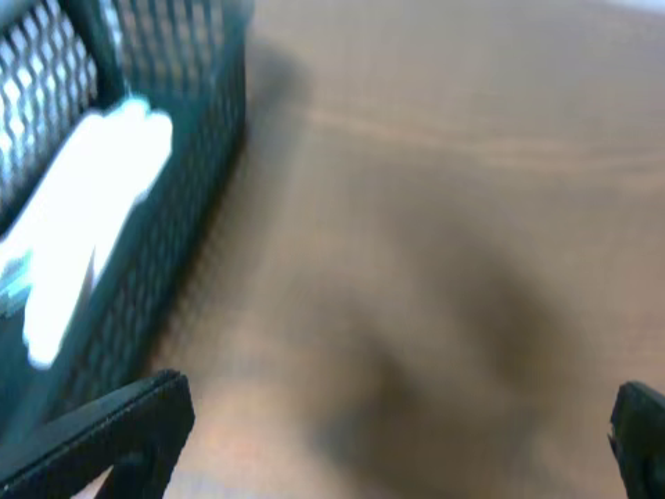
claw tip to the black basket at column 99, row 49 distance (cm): 34.0
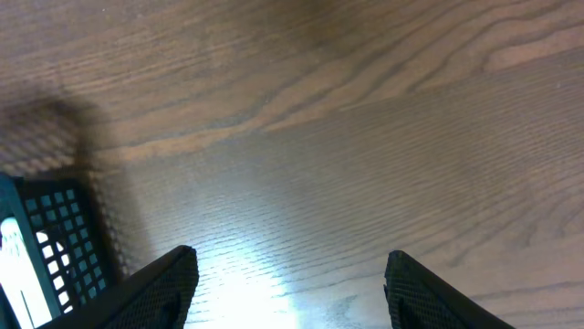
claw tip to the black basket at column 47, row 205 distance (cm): 23.0
